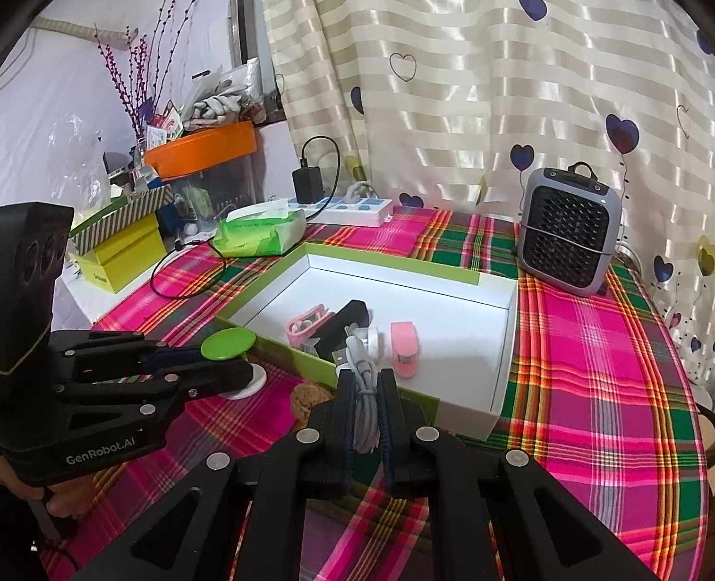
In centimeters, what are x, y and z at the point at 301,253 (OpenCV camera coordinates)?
(-6.6, -4.4, 34.0)

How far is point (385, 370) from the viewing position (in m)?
0.114

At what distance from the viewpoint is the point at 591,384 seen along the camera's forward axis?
173 millimetres

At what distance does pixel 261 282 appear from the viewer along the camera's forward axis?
290 millimetres

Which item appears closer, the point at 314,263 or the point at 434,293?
the point at 434,293

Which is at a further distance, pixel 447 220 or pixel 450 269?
pixel 447 220

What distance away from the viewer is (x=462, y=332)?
24.3 centimetres

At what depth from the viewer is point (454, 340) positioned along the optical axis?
0.236 metres

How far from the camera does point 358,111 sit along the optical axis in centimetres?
46.4

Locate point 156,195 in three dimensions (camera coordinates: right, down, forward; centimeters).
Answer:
(-37.6, -18.3, 42.7)

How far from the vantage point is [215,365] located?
5.25 inches

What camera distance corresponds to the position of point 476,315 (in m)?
0.257

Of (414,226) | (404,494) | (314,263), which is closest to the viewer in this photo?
(404,494)

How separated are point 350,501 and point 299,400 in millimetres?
73

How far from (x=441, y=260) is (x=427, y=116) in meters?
0.253

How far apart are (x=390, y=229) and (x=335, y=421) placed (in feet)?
1.284

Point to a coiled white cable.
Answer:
(364, 399)

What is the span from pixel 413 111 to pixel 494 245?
0.254 metres
